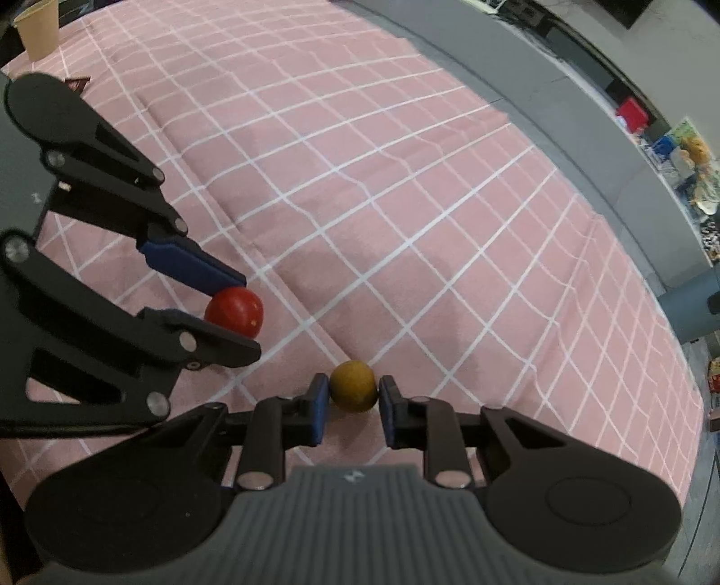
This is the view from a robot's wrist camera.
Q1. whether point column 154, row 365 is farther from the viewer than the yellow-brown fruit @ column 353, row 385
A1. no

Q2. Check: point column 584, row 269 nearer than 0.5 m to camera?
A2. yes

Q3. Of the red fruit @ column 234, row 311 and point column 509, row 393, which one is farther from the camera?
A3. point column 509, row 393

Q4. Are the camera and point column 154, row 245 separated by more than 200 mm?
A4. no

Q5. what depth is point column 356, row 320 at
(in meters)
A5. 0.19

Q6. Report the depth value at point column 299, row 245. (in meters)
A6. 0.20

